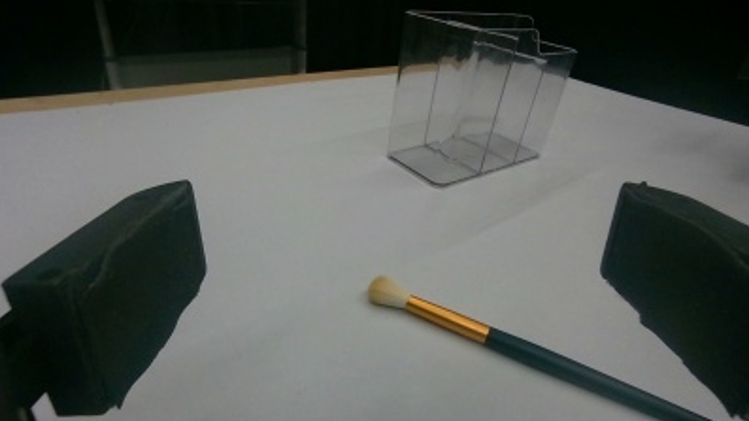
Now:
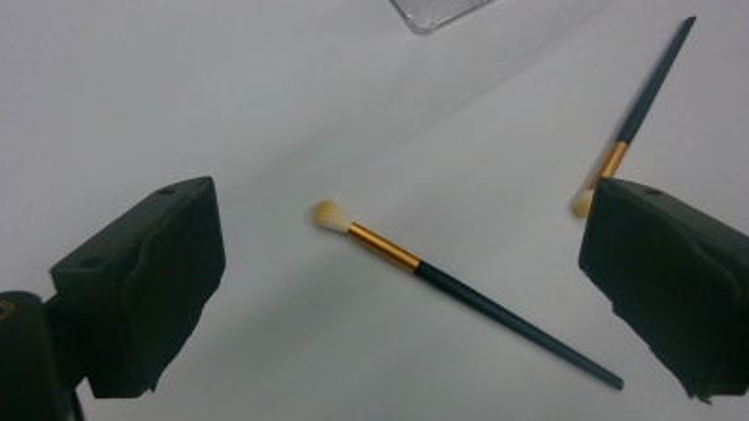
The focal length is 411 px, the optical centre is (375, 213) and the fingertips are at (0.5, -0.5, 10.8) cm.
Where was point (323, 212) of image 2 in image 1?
[378, 286]
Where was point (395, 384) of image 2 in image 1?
out of view
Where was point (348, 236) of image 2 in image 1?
[406, 311]
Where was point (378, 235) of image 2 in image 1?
[439, 305]
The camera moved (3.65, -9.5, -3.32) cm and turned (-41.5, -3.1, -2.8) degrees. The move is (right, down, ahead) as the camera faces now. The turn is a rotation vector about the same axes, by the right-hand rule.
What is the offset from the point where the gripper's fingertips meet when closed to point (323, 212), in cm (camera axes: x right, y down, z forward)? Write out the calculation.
In image 1: (378, 286)
Lens distortion: small
With the camera's turn undone = (378, 286) rotated by (41.5, 3.1, 2.8) degrees = (408, -38)
Disparity in y = -38 − 212 = -250 px
Pixels from centre = -38 − 213 = -251 px
Depth = (focal length × move down − pixels from centre × move ahead) / disparity = (411 × (-9.5) − (-251) × (-3.32)) / (-250) = (-3904.5 − 833.32) / (-250) = -4737.82 / (-250) = 19.0 cm
Right of the camera = (x − centre x) × depth / focal length = (323 − 375) × 19.0 / 411 = -2.4 cm
Down from the camera = (y − centre y) × depth / focal length = (212 − 213) × 19.0 / 411 = 0.0 cm
From the fingertips = (right, down, depth) − fingertips = (-2.4, 0.0, 19.0) − (0.5, -0.5, 10.8) = (-2.9, 0.5, 8.2) cm
Between the fingers? no
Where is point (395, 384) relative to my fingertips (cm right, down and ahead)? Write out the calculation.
In image 1: out of view, so can't triangulate
Estimated depth ≈ 17.9 cm
Right of the camera = (x − centre x) × depth / focal length = (395 − 375) × 17.9 / 411 = 0.9 cm
Down from the camera = (y − centre y) × depth / focal length = (384 − 213) × 17.9 / 411 = 7.4 cm
From the fingertips = (right, down, depth) − fingertips = (0.9, 7.4, 17.9) − (0.5, -0.5, 10.8) = (0.4, 7.9, 7.1) cm
Between the fingers? no
